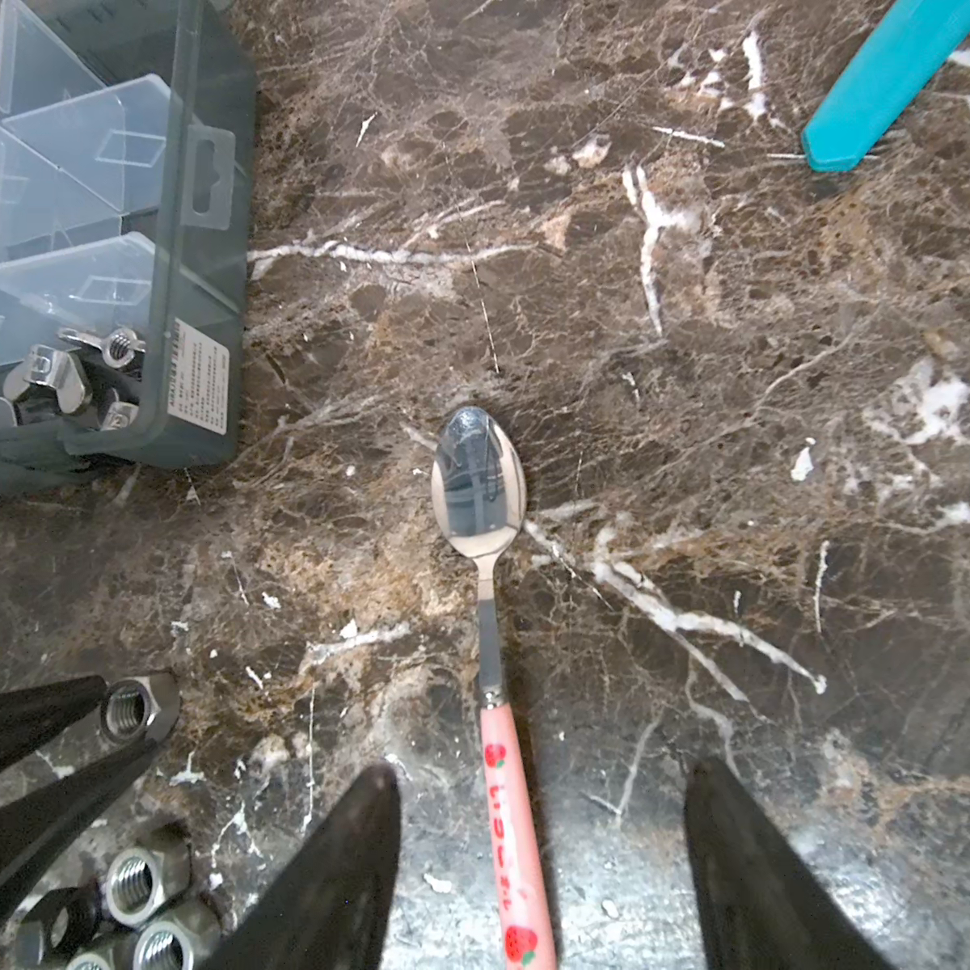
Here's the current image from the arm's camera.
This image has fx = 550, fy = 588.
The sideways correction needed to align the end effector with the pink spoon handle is 0.008 m left.
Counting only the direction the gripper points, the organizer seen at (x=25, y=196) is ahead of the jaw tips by 0.189 m.
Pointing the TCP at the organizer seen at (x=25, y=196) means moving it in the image up.
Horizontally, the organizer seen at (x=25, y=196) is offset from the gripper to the left.
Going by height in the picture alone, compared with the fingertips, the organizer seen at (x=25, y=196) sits higher.
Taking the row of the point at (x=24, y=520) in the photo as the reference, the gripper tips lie below it.
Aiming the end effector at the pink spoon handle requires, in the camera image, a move down.
